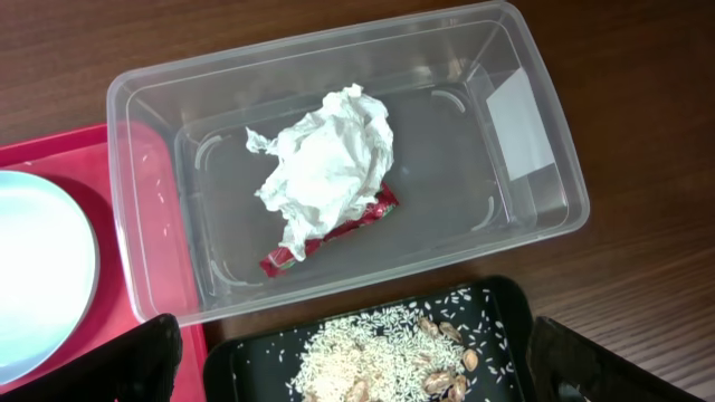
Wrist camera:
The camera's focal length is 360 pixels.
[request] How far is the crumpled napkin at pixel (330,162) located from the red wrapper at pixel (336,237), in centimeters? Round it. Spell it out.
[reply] seven centimetres
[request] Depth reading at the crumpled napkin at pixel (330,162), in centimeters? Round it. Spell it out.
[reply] thirty-one centimetres
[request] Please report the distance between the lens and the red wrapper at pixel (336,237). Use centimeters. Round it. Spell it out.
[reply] thirty-two centimetres
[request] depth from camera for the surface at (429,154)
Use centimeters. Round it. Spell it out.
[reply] thirty-six centimetres
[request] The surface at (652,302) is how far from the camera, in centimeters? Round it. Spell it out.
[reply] thirty-four centimetres
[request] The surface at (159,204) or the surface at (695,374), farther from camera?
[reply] the surface at (695,374)
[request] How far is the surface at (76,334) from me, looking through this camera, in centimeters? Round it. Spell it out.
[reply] thirty-two centimetres
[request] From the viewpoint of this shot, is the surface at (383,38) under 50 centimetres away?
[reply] yes
